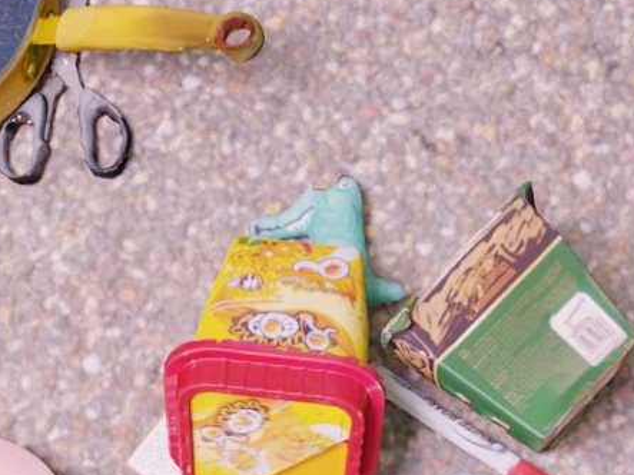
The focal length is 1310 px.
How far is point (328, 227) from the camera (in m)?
0.789
